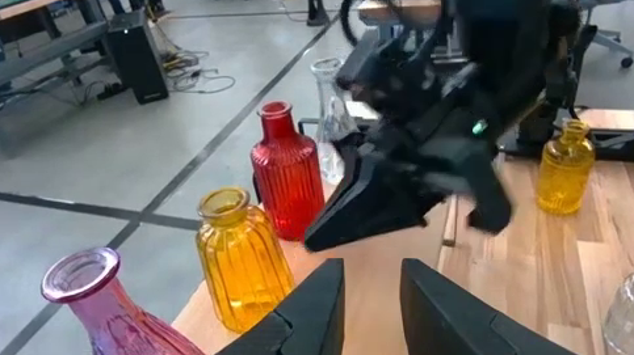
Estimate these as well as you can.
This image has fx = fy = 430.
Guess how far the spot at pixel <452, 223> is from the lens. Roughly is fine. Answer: 61 cm
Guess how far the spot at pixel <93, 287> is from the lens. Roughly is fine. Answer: 19 cm
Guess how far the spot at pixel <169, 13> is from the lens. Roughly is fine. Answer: 577 cm
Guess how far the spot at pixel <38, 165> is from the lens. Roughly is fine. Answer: 296 cm
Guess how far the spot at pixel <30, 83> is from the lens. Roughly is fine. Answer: 372 cm
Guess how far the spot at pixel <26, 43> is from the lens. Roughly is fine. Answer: 356 cm
